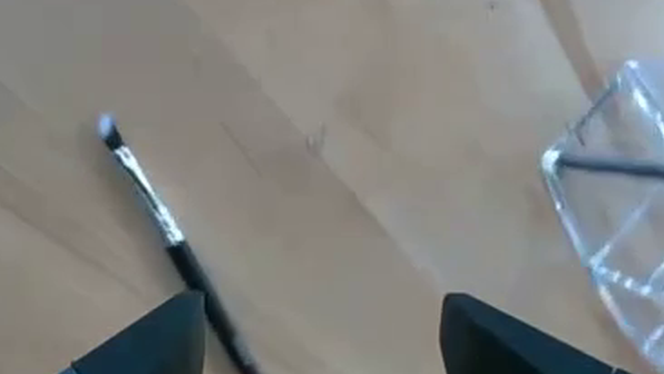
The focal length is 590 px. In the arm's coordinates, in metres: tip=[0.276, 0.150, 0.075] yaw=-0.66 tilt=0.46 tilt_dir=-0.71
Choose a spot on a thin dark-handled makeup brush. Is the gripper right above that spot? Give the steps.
Thin dark-handled makeup brush: pixel (180, 253)
Where the gripper would land: (202, 205)
Error right in the picture ≈ -0.007 m
Error up in the picture ≈ -0.013 m
Picture right, in the arm's axes = (cos(yaw), sin(yaw)) = (cos(-0.66), sin(-0.66)) = (0.790, -0.613)
Picture up, in the arm's axes = (-sin(yaw), cos(yaw)) = (0.613, 0.790)
Move = error right × picture right + error up × picture up = -0.007 × (0.790, -0.613) + (-0.013) × (0.613, 0.790) = (-0.013, -0.006) m
New position = tip + move = (0.276, 0.150) + (-0.013, -0.006) = (0.263, 0.144) m
Length of the move = √((-0.013)² + (-0.006)²) = 0.014 m
Lined up (within 0.02 m)? 0.014 < 0.02, so yes
